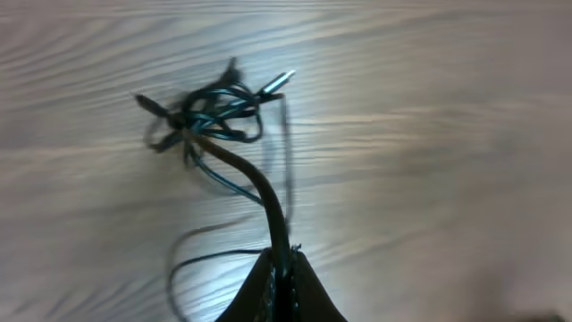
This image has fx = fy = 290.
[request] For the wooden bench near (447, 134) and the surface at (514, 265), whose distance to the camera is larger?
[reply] the surface at (514, 265)
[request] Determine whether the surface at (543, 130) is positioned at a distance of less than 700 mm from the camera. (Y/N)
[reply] Y
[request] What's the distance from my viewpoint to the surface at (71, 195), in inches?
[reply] about 12.0 in
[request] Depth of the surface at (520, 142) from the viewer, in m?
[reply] about 0.420 m
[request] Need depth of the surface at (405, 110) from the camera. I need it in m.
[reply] about 0.374 m
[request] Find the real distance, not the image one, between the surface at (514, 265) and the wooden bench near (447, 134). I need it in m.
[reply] about 0.251 m
